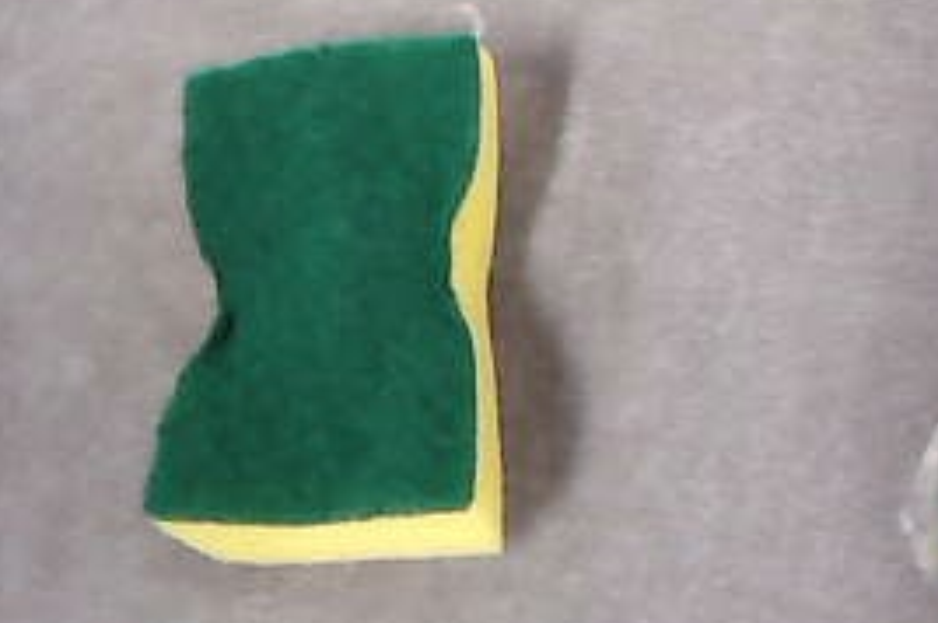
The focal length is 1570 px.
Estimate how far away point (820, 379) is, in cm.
29.9
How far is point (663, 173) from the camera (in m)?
0.33
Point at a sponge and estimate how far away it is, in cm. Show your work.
Position in the image: (327, 288)
Edge pixels: (319, 45), (324, 562)
Size in pixels = sqrt((324 - 319)^2 + (562 - 45)^2) = 517 px
Real size: about 10.4 cm
Distance = focal length * real size / size in pixels = 1570 * 10.4 / 517 = 31.6 cm
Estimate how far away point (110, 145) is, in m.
0.38
